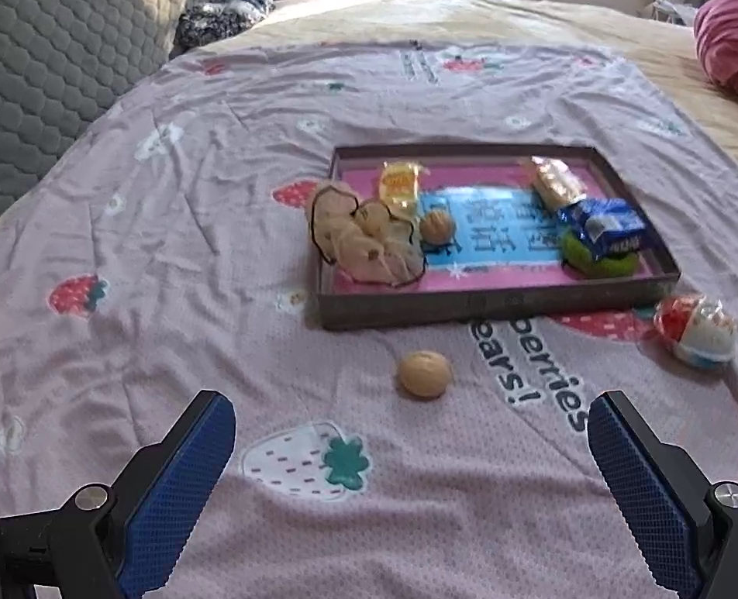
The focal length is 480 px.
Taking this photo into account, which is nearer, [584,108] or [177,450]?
[177,450]

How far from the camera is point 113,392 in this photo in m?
0.313

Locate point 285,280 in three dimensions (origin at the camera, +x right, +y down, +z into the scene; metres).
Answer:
(-0.071, -0.016, 0.404)

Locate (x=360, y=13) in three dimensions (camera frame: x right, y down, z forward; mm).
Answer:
(-39, -799, 1176)

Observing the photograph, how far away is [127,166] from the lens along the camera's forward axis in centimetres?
54.9

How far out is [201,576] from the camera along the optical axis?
0.722 feet

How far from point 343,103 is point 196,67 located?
0.369 m

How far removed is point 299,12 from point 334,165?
3.404 feet

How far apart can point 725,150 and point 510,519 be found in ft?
2.214

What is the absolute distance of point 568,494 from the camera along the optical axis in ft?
0.803

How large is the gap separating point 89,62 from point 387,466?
0.897 m

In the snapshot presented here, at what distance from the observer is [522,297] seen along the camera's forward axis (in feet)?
1.151

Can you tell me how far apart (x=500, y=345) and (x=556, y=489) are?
0.127 metres

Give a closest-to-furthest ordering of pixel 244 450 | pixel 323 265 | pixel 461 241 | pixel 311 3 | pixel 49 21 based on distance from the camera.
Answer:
pixel 244 450 → pixel 323 265 → pixel 461 241 → pixel 49 21 → pixel 311 3

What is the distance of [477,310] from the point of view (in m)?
0.358

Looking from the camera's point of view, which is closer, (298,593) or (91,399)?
(298,593)

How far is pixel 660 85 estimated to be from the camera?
76.0cm

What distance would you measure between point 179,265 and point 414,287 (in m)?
0.213

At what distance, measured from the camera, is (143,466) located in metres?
0.085

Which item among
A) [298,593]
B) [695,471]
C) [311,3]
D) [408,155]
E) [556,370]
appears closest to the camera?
[695,471]

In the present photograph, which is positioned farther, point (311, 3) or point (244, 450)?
point (311, 3)

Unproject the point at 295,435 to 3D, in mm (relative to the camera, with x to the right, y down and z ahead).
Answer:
(-47, 86, 294)

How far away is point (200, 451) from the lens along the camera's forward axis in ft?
0.334
